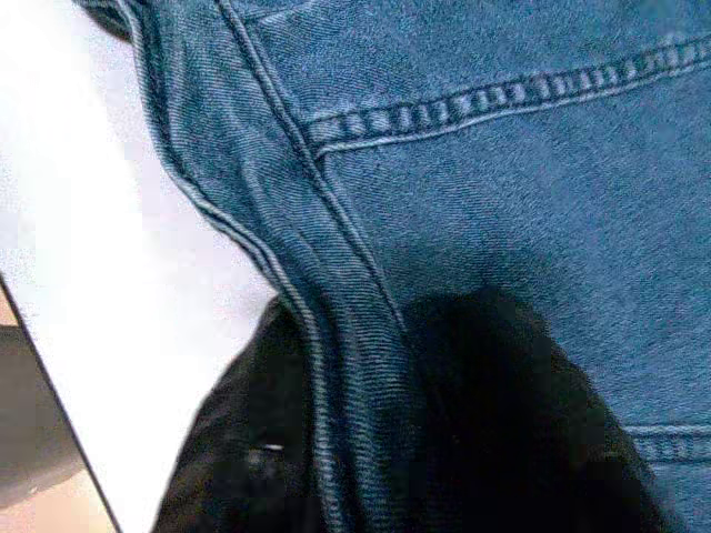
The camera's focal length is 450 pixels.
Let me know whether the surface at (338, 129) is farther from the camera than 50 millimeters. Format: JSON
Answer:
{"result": true}
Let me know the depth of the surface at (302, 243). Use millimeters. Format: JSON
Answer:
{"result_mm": 88}
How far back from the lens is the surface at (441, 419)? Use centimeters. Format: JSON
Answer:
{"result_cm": 8.4}
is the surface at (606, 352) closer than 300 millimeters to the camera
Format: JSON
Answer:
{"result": true}
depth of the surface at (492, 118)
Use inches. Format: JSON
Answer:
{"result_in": 4.3}
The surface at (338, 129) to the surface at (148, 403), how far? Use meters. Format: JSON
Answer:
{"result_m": 0.070}
